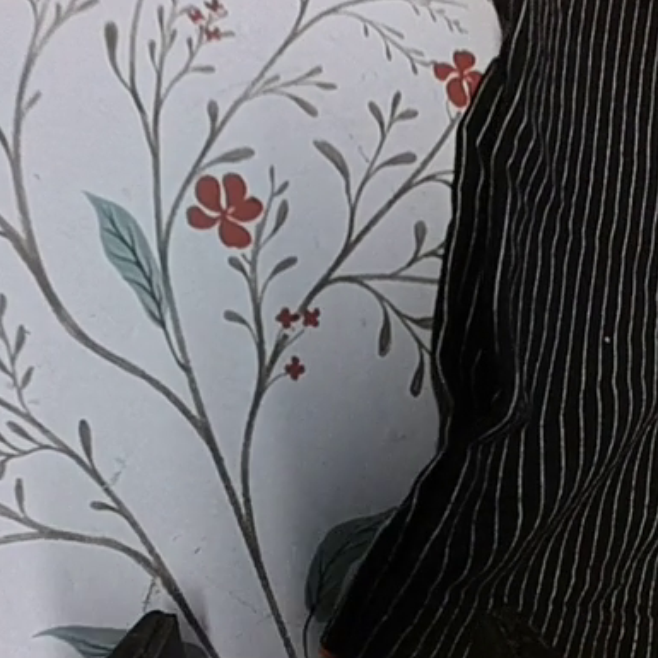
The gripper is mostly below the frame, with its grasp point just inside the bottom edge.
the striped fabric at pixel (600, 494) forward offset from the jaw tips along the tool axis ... 3.7 cm.
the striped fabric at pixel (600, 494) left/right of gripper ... Right.
